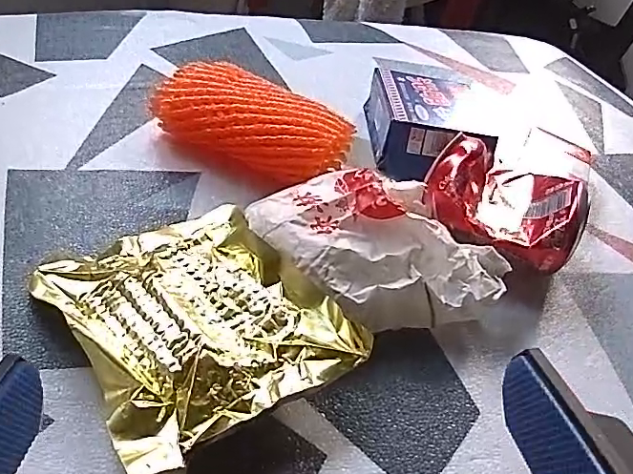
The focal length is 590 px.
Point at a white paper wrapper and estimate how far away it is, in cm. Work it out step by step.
Position in the image: (359, 233)
Opposite edges: (306, 182), (467, 320)
Size in pixels = sqrt((467 - 306)**2 + (320 - 182)**2) = 212 px
Real size ~ 11.5 cm
Distance = focal length * real size / size in pixels = 590 * 11.5 / 212 = 32.0 cm
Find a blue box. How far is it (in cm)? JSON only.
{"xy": [417, 113], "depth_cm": 39.9}
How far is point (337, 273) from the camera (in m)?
0.28
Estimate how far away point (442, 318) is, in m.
0.28
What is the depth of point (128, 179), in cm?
35.7
